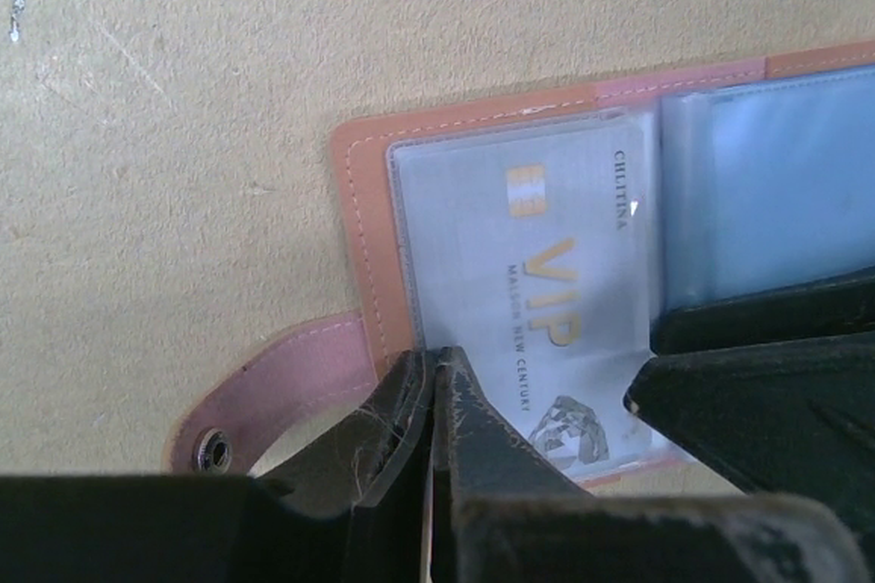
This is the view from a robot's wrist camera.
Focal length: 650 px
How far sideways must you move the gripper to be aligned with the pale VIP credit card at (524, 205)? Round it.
Right: 2 centimetres
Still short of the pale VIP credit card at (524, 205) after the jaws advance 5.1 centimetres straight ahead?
No
